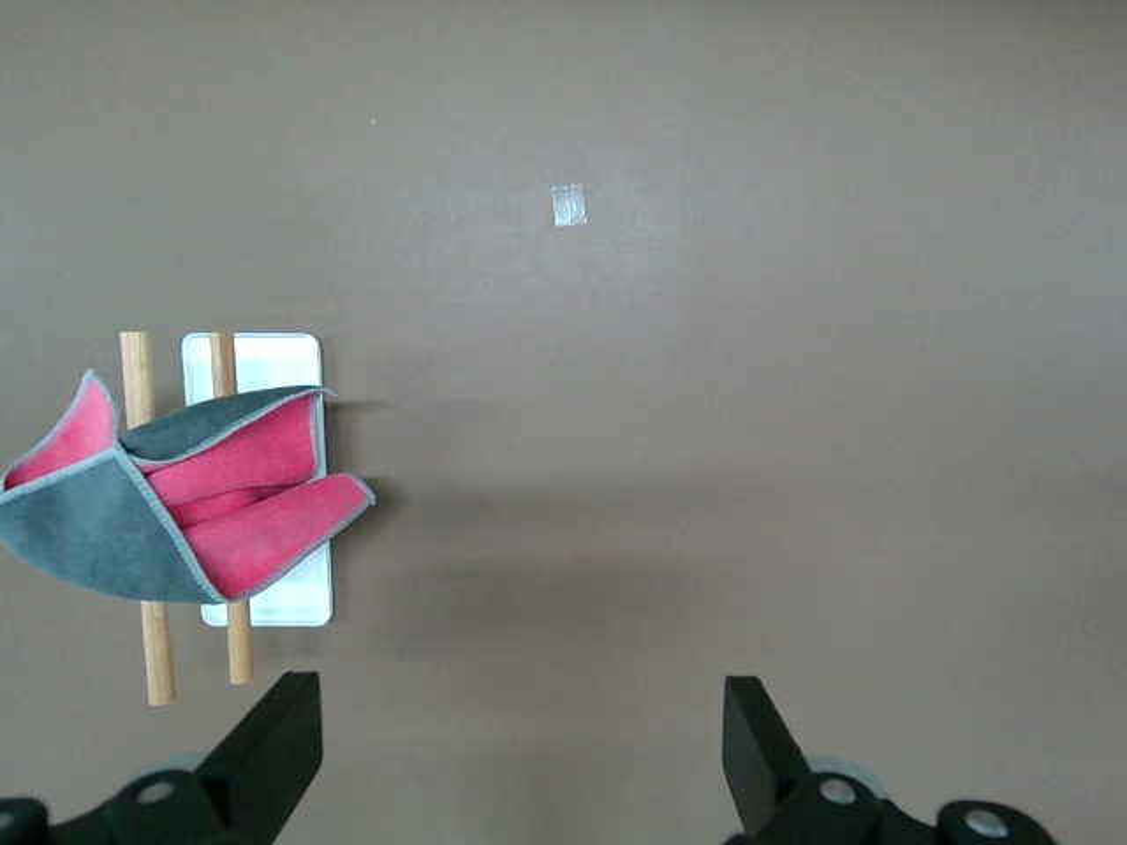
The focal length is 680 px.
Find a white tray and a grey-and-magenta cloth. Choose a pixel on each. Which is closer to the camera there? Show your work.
White tray: at (272, 360), depth ≈ 53.2 cm
Grey-and-magenta cloth: at (198, 506), depth ≈ 42.6 cm
Comparison: 42.6 < 53.2
Closer: grey-and-magenta cloth
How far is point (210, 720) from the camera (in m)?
0.577
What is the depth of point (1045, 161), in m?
0.525
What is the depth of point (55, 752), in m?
0.579
